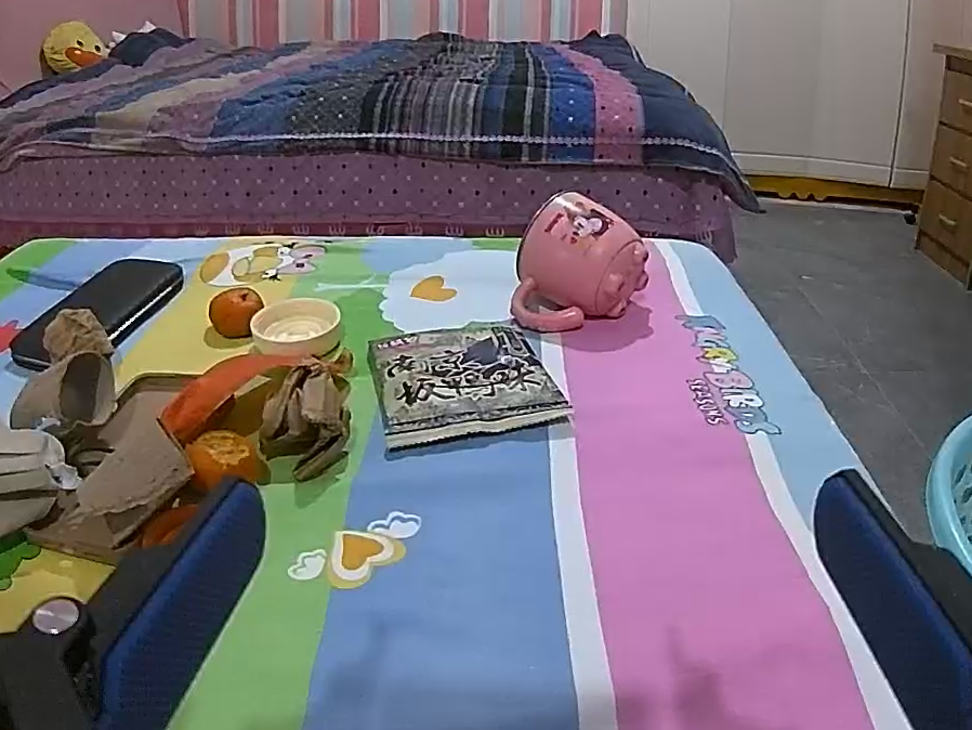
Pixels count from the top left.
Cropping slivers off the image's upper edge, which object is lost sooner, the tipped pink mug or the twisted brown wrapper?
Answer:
the tipped pink mug
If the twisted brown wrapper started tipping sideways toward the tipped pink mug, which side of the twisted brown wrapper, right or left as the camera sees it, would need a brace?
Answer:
right
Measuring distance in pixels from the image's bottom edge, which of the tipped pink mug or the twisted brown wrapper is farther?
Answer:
the tipped pink mug
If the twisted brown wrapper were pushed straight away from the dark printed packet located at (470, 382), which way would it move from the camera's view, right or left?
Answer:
left
